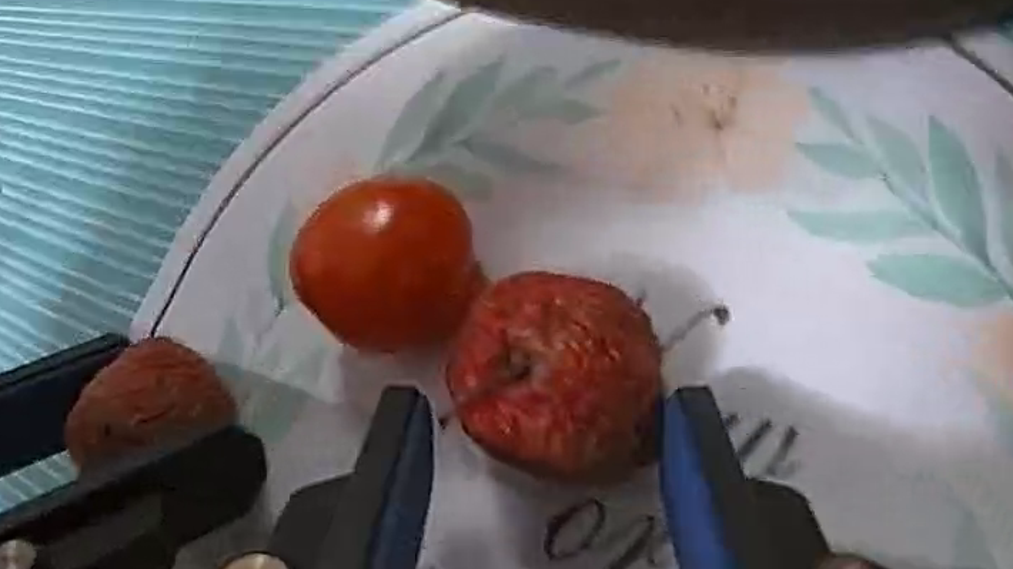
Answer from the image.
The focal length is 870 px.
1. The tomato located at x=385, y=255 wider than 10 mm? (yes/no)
Yes
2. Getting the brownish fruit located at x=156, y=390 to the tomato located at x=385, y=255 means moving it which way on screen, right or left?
Right
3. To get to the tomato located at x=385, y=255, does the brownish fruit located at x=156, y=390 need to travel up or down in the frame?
Up
